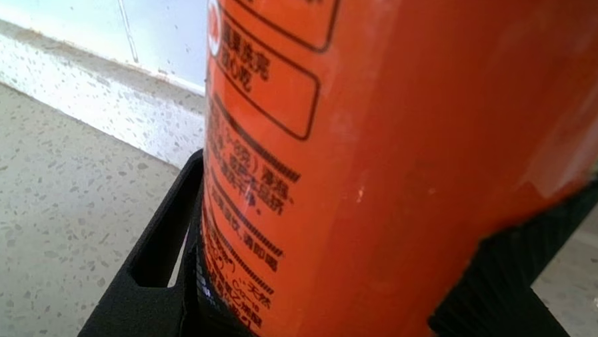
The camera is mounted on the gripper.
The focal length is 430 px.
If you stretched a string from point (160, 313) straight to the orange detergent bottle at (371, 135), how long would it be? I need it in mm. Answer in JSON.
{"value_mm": 52}
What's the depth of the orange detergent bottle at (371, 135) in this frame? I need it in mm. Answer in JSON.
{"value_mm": 47}
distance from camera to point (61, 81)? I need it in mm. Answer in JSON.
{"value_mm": 249}
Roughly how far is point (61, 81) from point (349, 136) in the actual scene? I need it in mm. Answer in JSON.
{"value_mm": 255}
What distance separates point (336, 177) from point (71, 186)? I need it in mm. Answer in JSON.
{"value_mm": 210}
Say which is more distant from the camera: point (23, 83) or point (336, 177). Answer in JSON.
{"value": "point (23, 83)"}
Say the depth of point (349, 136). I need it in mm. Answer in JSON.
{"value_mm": 47}
